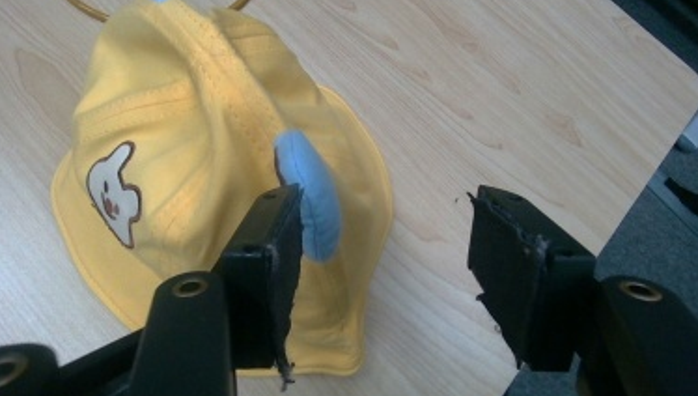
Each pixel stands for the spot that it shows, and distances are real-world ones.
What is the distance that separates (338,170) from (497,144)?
0.582 ft

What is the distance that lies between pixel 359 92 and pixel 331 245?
0.217 m

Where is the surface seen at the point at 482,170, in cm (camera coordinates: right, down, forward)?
(10.2, -2.1, 31.2)

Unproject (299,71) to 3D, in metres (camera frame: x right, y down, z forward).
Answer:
(-0.026, -0.067, 0.215)

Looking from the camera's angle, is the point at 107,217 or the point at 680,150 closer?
the point at 107,217

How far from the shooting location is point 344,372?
0.708 ft

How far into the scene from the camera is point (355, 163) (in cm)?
21.8

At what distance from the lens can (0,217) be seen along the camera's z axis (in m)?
0.226

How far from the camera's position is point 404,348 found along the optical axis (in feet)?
0.817

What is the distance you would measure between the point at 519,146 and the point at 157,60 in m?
0.270

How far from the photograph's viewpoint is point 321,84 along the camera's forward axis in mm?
295

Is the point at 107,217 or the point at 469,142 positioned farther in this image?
the point at 469,142

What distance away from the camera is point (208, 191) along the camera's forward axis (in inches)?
5.58

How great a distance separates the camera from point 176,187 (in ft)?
0.504

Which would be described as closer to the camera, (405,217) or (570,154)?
(405,217)

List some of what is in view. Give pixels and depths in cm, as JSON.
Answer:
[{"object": "hat", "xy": [195, 144], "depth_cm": 16.1}]

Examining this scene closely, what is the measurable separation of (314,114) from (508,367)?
0.200 metres

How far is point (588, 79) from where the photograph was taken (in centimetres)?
37.7
